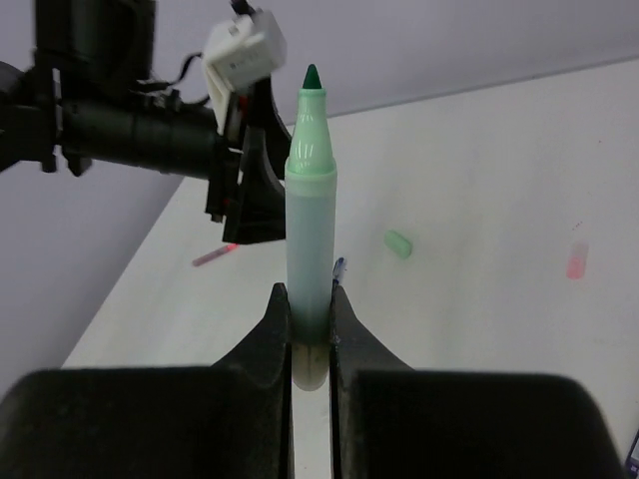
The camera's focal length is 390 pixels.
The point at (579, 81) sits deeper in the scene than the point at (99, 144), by 27.9 cm.
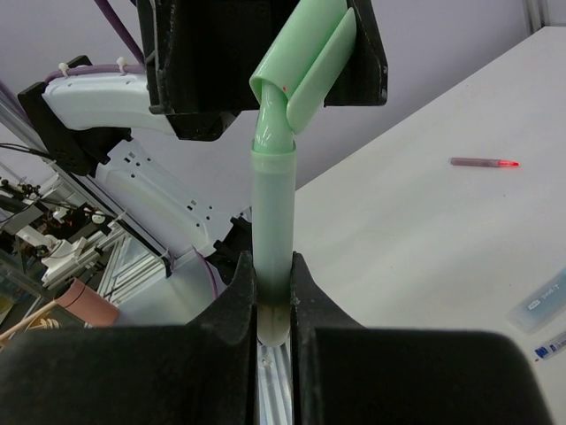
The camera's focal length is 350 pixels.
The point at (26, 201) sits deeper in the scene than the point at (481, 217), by 27.7 cm.
